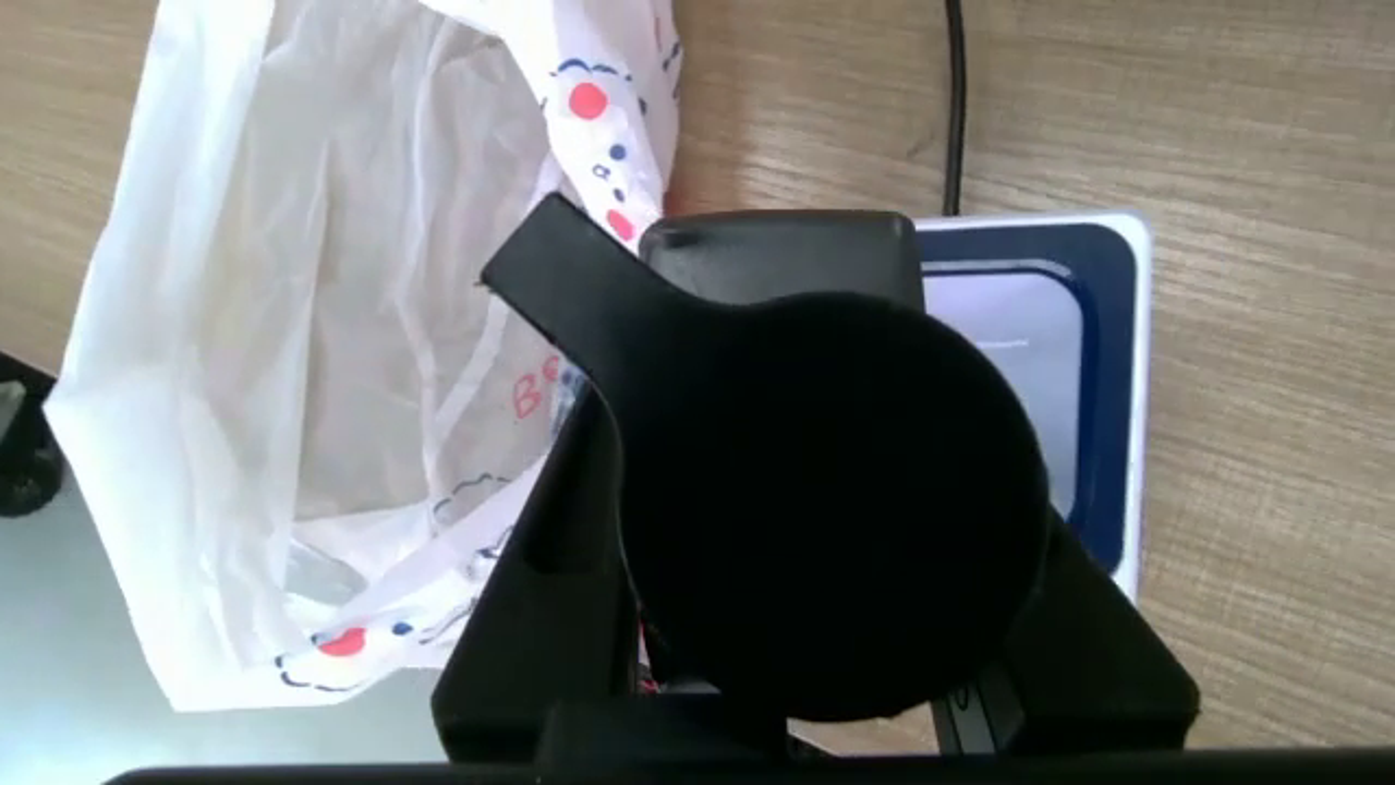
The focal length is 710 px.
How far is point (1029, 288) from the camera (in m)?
0.17
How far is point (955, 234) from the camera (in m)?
0.18
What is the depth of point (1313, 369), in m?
0.20
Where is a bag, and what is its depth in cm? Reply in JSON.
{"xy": [308, 391], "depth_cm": 32.8}
